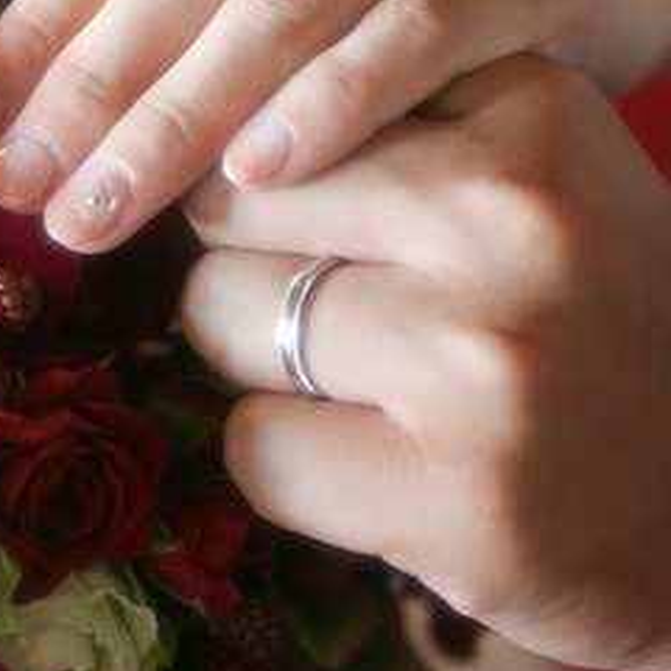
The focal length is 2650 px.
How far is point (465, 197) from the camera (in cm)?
45.3
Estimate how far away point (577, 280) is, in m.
0.45
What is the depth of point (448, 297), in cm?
44.9
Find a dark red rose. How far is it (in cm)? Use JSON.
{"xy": [68, 473], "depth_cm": 42.3}
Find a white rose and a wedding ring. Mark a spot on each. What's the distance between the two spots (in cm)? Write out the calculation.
White rose: pixel (88, 669), depth ≈ 43.3 cm
Wedding ring: pixel (297, 325), depth ≈ 45.0 cm
Difference across the image ≈ 6.5 cm
Depth difference = 45.0 − 43.3 = 1.7 cm
Straight-line distance = √(difference across the image² + depth difference²) = √(6.5² + 1.7²) = 6.7 cm
